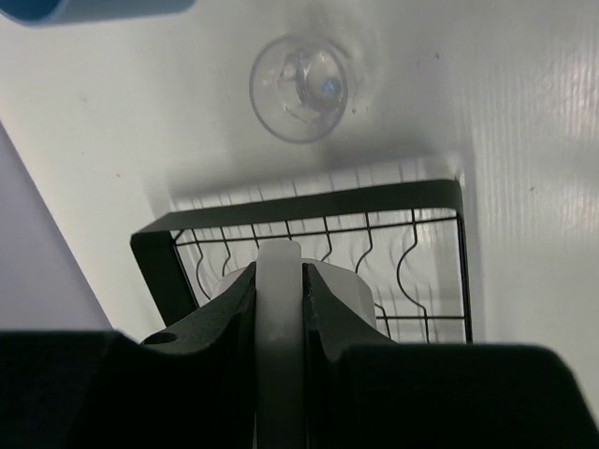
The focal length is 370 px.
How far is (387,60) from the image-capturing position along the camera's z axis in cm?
26.1

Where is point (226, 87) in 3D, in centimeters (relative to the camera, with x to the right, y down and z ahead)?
(-6.1, -11.9, 31.2)

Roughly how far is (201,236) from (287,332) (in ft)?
0.990

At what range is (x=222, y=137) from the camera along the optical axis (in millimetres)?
335

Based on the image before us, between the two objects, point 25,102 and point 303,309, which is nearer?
point 303,309

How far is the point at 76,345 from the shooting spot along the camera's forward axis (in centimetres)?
3.3

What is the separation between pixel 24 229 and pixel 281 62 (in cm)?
39.1

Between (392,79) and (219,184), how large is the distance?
0.185 meters

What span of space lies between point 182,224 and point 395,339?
0.231 meters

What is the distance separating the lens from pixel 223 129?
13.04 inches

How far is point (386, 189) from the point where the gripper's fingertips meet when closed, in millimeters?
143

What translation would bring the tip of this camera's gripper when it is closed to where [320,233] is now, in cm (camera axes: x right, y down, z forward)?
(2.6, -1.2, 18.7)

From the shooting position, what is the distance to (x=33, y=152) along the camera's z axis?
0.434 m

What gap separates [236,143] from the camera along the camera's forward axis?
33.2 centimetres

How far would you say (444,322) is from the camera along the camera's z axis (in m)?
0.335

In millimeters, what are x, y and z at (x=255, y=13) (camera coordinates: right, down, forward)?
(-33, -164, 278)

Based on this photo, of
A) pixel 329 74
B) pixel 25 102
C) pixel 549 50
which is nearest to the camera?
pixel 549 50

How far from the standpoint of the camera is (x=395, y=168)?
0.292m

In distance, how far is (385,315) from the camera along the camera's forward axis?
13.88 inches

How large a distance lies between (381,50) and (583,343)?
28.7 cm

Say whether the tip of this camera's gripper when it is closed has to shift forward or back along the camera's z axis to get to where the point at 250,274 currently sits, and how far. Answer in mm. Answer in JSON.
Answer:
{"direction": "back", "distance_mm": 23}

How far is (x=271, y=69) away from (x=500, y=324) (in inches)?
11.43

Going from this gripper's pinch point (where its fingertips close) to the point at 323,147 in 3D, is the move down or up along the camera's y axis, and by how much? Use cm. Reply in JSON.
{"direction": "up", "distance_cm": 8.4}

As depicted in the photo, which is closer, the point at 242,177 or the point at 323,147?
the point at 323,147

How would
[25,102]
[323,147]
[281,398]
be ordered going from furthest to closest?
[25,102] → [323,147] → [281,398]

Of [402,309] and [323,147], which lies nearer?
[323,147]

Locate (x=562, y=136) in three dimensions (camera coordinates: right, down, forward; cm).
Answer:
(17.8, -6.1, 24.4)
